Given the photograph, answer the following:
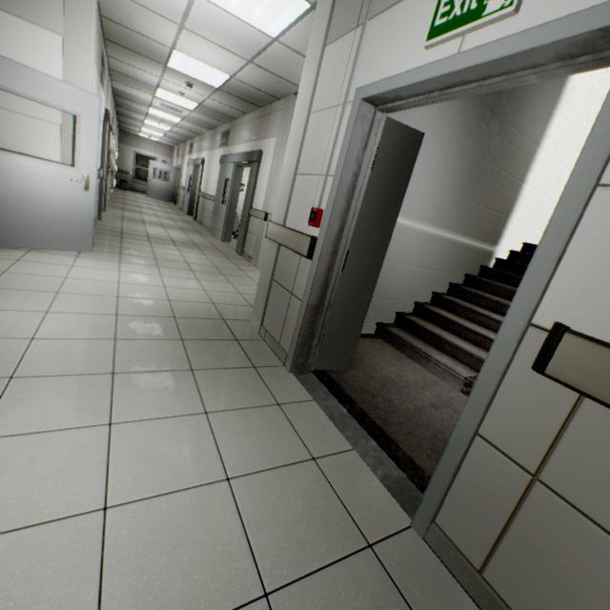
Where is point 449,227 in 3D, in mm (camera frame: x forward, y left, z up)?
(4113, -1947, 1048)

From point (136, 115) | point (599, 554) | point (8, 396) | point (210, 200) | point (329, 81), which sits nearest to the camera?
point (599, 554)

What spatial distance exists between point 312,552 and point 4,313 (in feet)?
9.21

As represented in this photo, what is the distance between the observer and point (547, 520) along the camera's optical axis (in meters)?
1.06

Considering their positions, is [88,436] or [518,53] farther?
[88,436]

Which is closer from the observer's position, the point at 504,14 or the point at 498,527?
the point at 498,527

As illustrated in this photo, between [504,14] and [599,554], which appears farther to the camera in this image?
[504,14]

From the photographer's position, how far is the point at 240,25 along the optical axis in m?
3.80

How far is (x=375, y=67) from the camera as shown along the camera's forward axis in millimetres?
1973

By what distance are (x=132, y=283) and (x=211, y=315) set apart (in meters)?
1.18

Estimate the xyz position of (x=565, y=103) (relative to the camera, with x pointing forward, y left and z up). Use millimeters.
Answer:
(4328, -3699, 2861)

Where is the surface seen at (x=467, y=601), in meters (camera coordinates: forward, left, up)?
(1.22, -0.65, -1.19)

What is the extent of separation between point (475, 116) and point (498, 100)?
429 millimetres

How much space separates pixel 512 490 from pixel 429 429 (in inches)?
47.0

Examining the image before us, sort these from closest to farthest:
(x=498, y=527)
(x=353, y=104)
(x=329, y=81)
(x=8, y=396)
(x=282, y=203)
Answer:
(x=498, y=527) < (x=8, y=396) < (x=353, y=104) < (x=329, y=81) < (x=282, y=203)

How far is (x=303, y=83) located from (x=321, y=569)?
338cm

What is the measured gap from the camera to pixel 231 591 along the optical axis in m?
1.07

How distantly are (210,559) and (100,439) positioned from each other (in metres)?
0.81

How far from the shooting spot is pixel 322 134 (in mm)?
2451

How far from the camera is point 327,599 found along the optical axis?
111 cm

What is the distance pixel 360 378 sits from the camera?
282 cm

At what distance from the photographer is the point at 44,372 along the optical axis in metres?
1.87

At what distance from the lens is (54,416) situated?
158 cm
